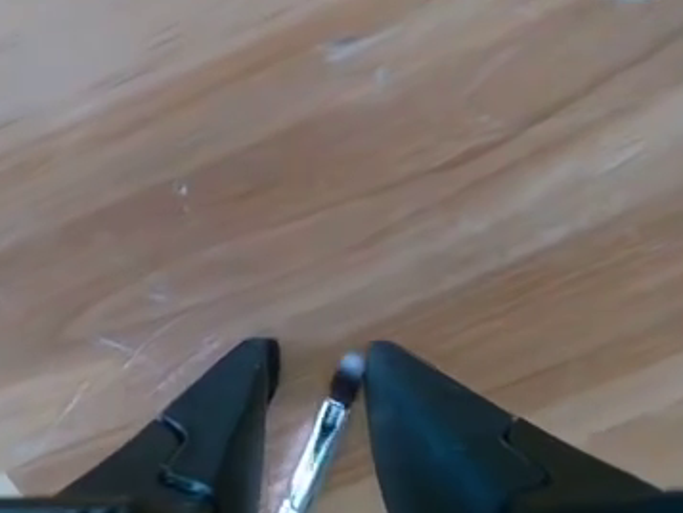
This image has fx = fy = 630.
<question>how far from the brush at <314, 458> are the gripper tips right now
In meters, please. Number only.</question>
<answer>0.021</answer>
